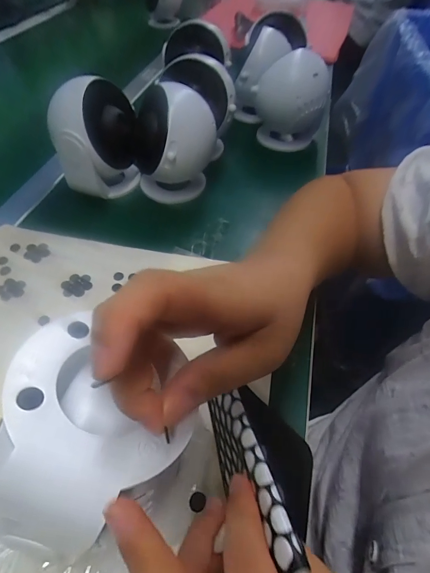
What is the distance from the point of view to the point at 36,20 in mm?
1029

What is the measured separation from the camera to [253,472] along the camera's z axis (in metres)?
0.160

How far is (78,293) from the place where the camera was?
0.350 metres

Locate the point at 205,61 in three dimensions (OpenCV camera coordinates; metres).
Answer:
(-0.012, -0.290, 0.454)

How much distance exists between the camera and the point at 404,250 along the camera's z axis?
265 mm

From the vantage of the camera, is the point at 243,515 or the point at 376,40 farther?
the point at 376,40

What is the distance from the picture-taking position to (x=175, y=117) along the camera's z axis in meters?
0.375

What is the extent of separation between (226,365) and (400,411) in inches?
6.40

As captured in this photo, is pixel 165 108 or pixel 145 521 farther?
pixel 165 108

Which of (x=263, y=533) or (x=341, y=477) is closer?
(x=263, y=533)

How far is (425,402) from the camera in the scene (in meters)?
0.229

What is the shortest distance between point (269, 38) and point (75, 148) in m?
0.340

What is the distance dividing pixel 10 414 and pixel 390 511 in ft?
0.776

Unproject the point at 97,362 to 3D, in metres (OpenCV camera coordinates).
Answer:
(-0.037, 0.024, 0.112)

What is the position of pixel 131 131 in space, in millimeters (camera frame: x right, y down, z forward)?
(-99, -184, 417)

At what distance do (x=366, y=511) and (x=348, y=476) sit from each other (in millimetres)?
27

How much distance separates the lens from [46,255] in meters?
0.380

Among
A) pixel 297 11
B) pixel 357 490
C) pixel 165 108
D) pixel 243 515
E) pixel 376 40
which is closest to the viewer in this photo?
pixel 243 515

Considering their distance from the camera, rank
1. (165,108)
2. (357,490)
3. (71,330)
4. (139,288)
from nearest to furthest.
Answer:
(139,288) < (71,330) < (357,490) < (165,108)

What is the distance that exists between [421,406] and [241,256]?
230mm

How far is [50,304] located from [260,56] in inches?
18.32

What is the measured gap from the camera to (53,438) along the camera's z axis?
0.141 m

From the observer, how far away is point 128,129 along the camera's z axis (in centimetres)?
41.6
